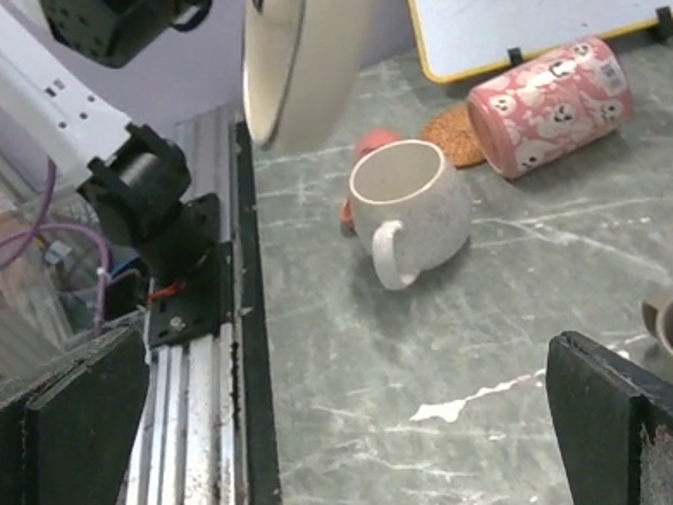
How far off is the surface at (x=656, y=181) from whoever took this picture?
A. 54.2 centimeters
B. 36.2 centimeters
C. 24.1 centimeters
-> A.
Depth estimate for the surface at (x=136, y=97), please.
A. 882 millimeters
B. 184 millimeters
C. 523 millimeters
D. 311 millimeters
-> A.
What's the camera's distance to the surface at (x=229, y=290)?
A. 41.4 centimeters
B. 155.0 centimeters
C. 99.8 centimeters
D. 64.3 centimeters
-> D.
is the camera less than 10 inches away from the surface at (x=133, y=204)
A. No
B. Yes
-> A.
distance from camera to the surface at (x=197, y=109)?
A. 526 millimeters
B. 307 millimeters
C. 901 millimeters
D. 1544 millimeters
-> C.
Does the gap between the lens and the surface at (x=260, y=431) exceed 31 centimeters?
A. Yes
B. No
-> A.
